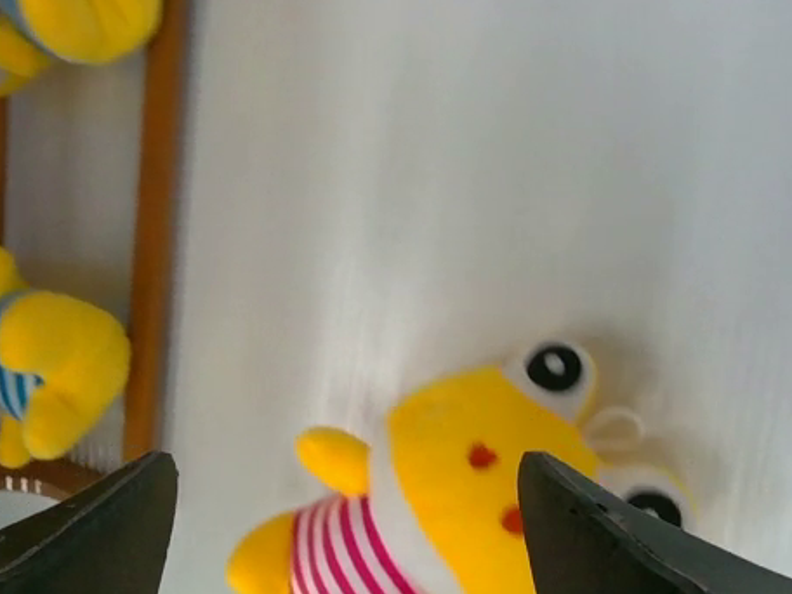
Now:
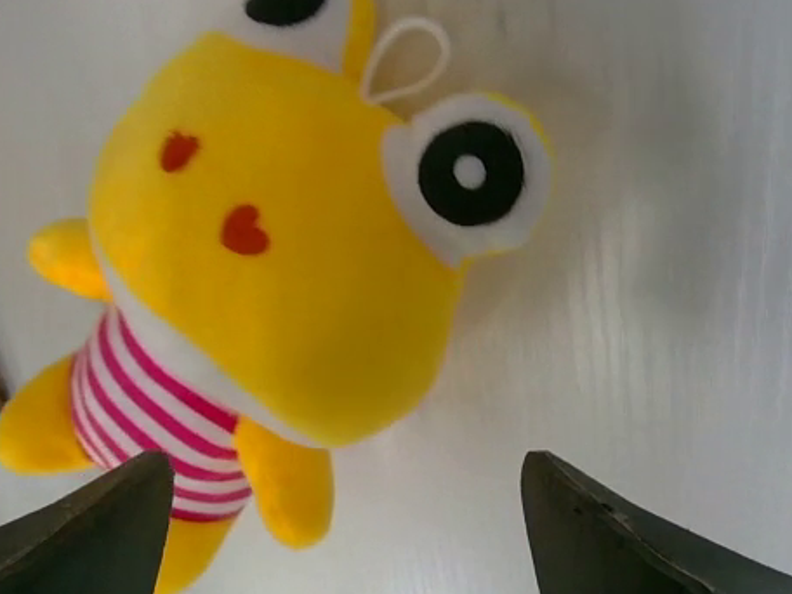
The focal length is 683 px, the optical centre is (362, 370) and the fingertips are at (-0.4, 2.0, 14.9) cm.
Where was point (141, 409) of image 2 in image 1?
[361, 578]
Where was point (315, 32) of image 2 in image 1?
[566, 399]
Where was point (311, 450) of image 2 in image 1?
out of view
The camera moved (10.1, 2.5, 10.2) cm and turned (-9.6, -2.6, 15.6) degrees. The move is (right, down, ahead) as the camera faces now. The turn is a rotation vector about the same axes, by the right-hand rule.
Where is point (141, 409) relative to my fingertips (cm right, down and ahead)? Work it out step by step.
In image 1: (361, 578)
Lens distortion: small
With the camera's turn undone = (361, 578) rotated by (9.6, 2.6, -15.6) degrees = (430, 448)
Shift in x = 430 - 141 = 289 px
Pixels from centre = 430 - 362 = 68 px
Depth = (focal length * move right - pixels from centre * move ahead) / shift = (683 * 10.1 - 68 * 10.2) / 289 = (6898.3 - 693.6) / 289 = 6204.7 / 289 = 21.5 cm
Right of the camera = (x - centre x) * depth / focal length = (141 - 362) * 21.5 / 683 = -7.0 cm
Down from the camera = (y - centre y) * depth / focal length = (409 - 370) * 21.5 / 683 = 1.2 cm
Offset = (right, down, depth) - fingertips = (-7.0, 1.2, 21.5) - (-0.4, 2.0, 14.9) = (-6.6, -0.8, 6.6) cm
Between the fingers? no
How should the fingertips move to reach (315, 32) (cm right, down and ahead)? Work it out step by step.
In image 1: (566, 399)
Lens distortion: small
With the camera's turn undone = (566, 399) rotated by (9.6, 2.6, -15.6) degrees = (588, 223)
Shift in x = 588 - 315 = 273 px
Pixels from centre = 588 - 362 = 226 px
Depth = (focal length * move right - pixels from centre * move ahead) / shift = (683 * 10.1 - 226 * 10.2) / 273 = (6898.3 - 2305.2) / 273 = 4593.1 / 273 = 16.8 cm
Right of the camera = (x - centre x) * depth / focal length = (315 - 362) * 16.8 / 683 = -1.2 cm
Down from the camera = (y - centre y) * depth / focal length = (32 - 370) * 16.8 / 683 = -8.3 cm
Offset = (right, down, depth) - fingertips = (-1.2, -8.3, 16.8) - (-0.4, 2.0, 14.9) = (-0.8, -10.3, 1.9) cm
Between the fingers? no
